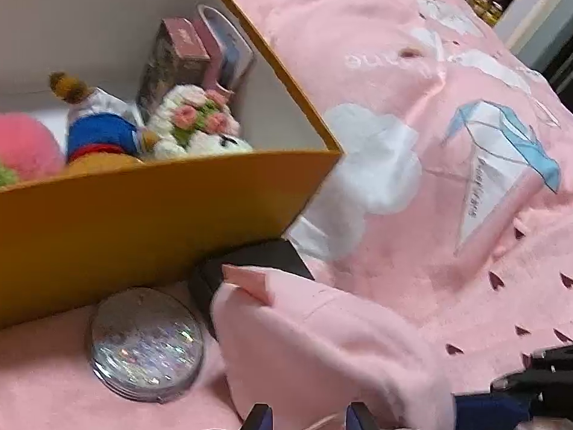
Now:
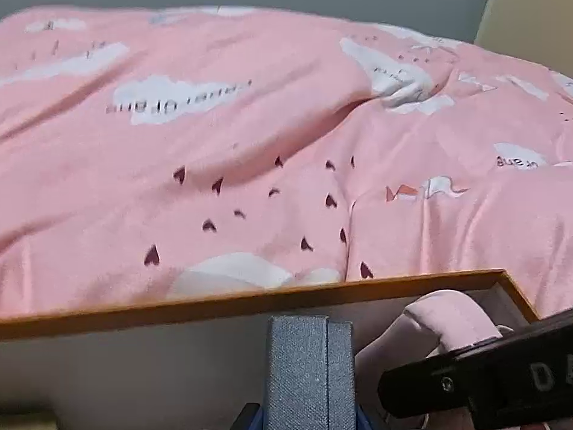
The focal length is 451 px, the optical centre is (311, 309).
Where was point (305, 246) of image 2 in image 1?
hidden
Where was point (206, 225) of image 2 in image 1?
out of view
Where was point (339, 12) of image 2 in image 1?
out of view
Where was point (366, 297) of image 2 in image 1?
out of view
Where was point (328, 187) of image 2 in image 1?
out of view
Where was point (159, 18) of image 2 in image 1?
out of view
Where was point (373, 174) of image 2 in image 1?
out of view
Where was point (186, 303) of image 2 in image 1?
out of view
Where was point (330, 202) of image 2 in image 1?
out of view
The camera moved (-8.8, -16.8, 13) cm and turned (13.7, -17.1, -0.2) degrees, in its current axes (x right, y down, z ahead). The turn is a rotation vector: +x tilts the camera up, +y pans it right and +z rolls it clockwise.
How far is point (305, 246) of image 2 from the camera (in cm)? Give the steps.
Match in image 1: hidden, so can't triangulate
Depth by eye ≈ 33.8 cm
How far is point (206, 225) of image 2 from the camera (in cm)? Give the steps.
Match in image 1: out of view, so can't triangulate
Depth by eye ≈ 29.8 cm
